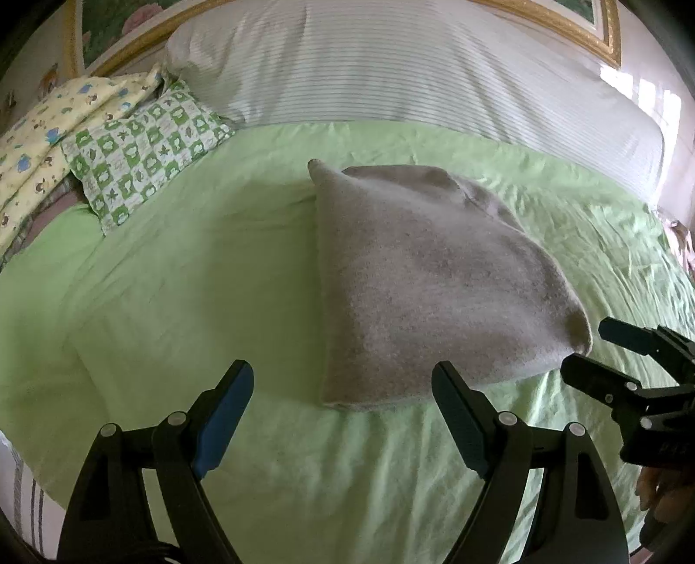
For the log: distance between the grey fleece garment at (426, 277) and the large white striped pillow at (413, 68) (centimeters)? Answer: ~41.3 cm
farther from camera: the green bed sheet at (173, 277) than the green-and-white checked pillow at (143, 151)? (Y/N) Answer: N
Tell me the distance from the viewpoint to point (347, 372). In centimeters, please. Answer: Somewhere near 15.8 cm.
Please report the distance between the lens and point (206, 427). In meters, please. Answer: It's 0.066 m away.
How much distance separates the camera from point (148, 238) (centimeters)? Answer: Maybe 29.6 cm.
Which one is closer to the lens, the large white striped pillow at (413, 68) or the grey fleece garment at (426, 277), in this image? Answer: That would be the grey fleece garment.
